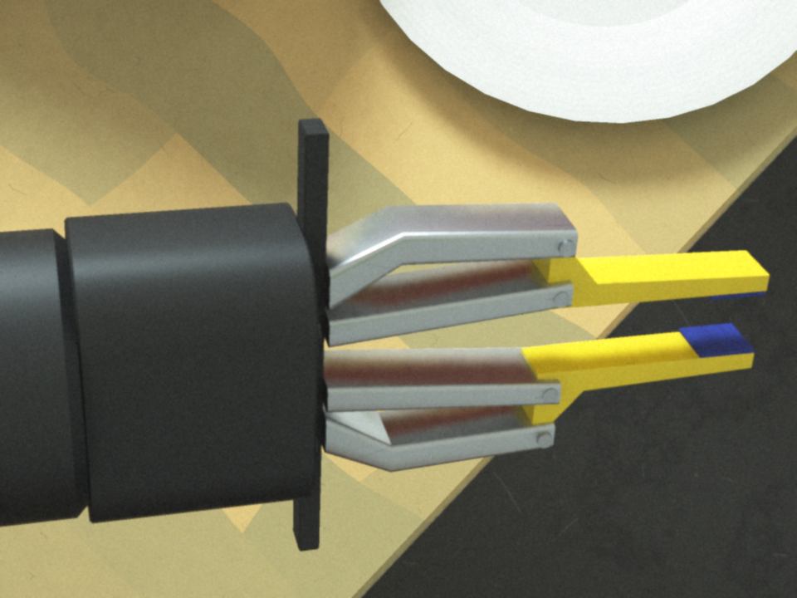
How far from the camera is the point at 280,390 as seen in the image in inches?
13.94

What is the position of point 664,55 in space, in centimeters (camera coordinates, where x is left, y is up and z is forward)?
(-11.6, 10.6, 63.1)

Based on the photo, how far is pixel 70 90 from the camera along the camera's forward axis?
2.085 ft

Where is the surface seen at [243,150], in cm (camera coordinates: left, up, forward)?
(6.7, 6.4, 63.0)

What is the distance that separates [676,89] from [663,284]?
254 mm

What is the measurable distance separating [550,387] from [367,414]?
51mm

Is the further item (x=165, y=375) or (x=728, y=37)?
(x=728, y=37)

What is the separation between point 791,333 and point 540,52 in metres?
0.696

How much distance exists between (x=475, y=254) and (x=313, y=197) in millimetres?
45

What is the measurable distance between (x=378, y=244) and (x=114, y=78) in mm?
312

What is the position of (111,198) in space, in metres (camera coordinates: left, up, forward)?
(0.123, 0.043, 0.625)

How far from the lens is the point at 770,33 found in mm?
630

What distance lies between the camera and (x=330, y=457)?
600mm

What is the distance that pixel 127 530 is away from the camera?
59.3cm

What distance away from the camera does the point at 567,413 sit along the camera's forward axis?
1236mm

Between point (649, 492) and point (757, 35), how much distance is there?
25.79 inches

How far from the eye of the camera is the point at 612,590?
1203mm

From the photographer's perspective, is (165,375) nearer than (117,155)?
Yes

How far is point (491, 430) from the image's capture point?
39.9 cm

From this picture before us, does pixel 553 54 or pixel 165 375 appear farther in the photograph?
pixel 553 54

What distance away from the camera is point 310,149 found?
34.7 centimetres
